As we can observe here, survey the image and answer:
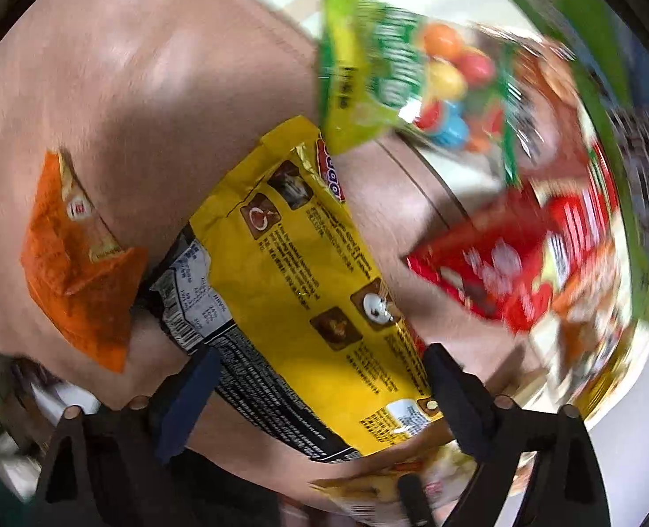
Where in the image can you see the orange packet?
(80, 256)

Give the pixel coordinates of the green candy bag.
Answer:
(398, 71)

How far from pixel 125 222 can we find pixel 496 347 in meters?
0.225

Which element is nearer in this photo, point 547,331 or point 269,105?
point 269,105

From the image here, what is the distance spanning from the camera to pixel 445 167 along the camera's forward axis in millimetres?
115

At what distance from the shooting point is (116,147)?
9.4 centimetres

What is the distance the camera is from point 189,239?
0.346 feet

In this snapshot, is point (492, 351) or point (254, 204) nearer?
point (254, 204)

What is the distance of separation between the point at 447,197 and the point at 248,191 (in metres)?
0.092

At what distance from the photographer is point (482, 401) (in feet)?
0.221

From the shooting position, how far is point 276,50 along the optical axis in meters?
0.098

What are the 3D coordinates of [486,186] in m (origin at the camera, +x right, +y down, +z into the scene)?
(0.084, -0.040, 0.118)

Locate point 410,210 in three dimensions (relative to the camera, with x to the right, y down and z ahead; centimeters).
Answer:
(4.0, -2.5, 11.9)

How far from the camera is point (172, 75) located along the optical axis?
0.300ft

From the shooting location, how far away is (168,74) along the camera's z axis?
91mm

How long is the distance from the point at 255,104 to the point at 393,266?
0.323 feet

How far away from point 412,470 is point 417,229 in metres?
0.160

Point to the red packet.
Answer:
(504, 256)

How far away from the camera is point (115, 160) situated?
0.095 meters
